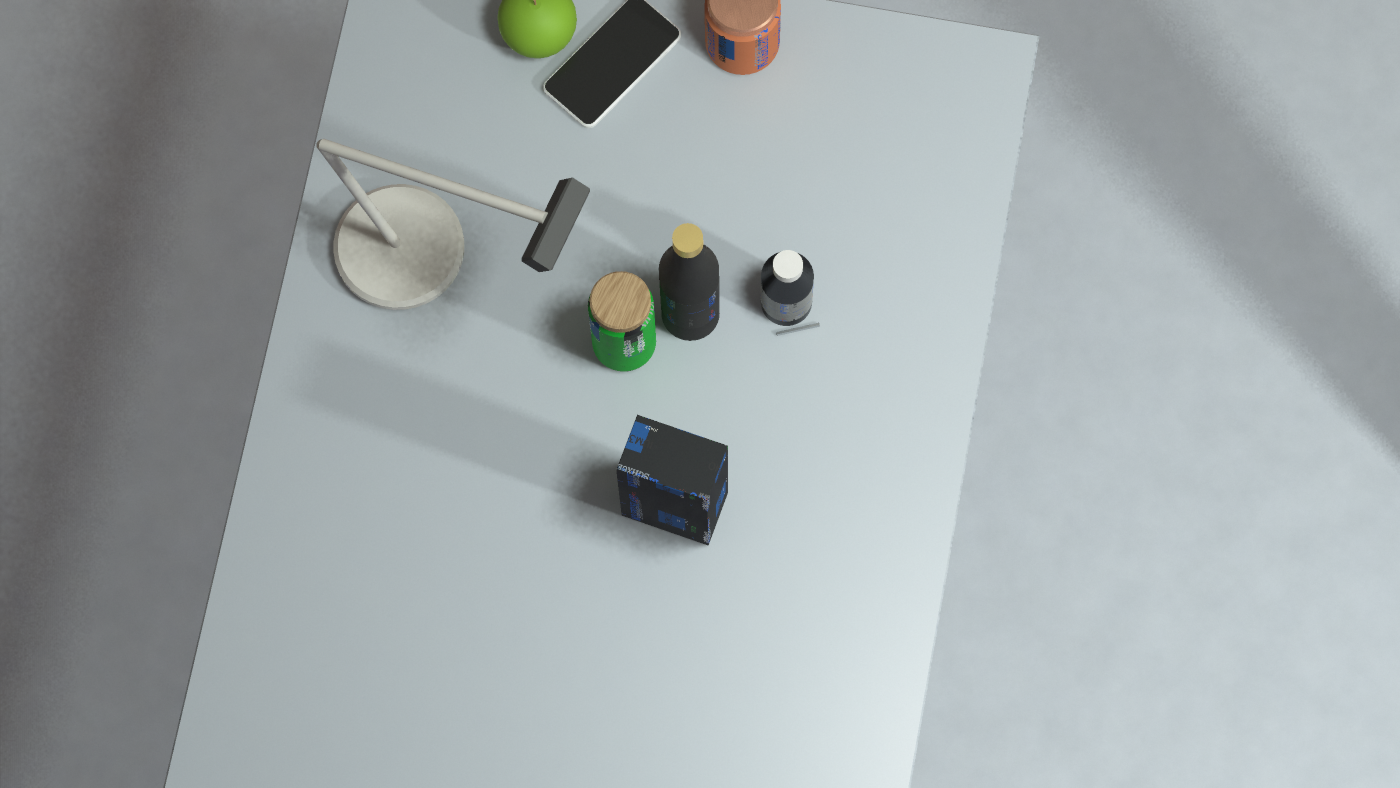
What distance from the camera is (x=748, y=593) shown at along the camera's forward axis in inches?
141.22

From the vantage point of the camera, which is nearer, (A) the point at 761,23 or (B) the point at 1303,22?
(A) the point at 761,23

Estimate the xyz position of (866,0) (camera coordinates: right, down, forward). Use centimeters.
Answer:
(21.7, -51.2, 464.8)

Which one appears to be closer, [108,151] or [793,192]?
[793,192]

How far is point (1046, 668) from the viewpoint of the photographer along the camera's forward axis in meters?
4.386

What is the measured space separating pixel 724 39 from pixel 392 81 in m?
0.360

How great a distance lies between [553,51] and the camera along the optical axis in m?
3.720

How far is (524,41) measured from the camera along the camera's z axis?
3.702 metres

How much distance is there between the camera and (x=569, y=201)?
11.115 feet

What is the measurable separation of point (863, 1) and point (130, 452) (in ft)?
3.634

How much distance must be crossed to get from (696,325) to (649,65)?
1.006ft

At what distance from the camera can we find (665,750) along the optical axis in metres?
3.541

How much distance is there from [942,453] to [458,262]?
1.752 ft

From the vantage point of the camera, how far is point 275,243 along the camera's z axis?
14.953 feet

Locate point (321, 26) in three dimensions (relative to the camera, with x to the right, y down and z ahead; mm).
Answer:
(-492, -478, 4645)

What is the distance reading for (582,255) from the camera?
3.694m

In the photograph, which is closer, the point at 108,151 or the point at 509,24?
the point at 509,24

